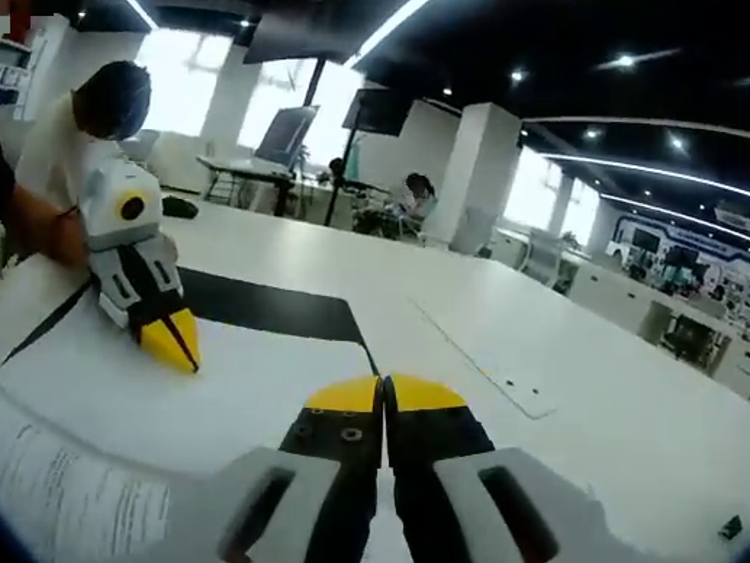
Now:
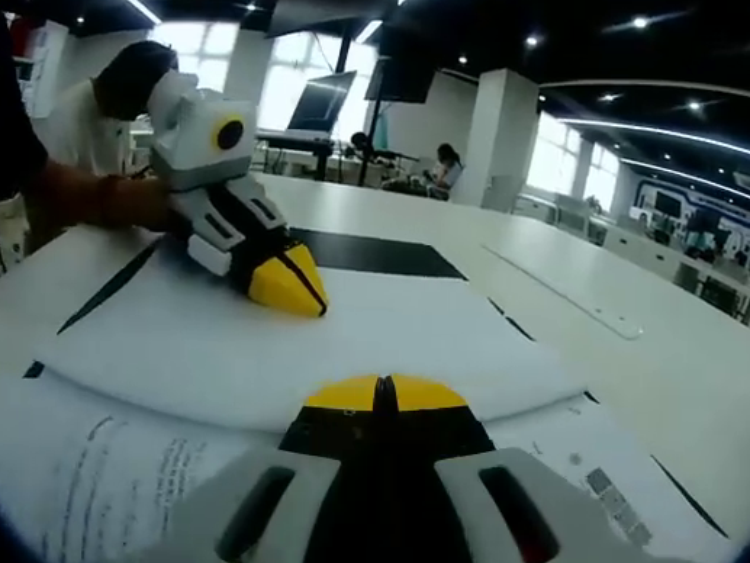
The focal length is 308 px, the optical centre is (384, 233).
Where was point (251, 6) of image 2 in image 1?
[245, 22]
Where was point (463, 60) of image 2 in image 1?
[448, 91]
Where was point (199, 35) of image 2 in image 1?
[193, 45]
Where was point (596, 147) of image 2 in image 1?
[577, 182]
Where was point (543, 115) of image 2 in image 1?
[524, 149]
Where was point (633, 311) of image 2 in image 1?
[559, 380]
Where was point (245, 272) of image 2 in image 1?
[138, 328]
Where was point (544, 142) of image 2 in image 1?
[524, 177]
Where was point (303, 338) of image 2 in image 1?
[176, 391]
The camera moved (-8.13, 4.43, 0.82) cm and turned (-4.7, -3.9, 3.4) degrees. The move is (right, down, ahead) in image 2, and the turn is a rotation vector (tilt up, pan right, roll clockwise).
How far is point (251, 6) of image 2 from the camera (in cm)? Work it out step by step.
In image 1: (245, 22)
Lens distortion: too large to triangulate
Depth by eye ≈ 309.9 cm
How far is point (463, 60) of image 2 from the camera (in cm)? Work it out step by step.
In image 1: (448, 91)
Lens distortion: too large to triangulate
Depth by eye ≈ 419.7 cm
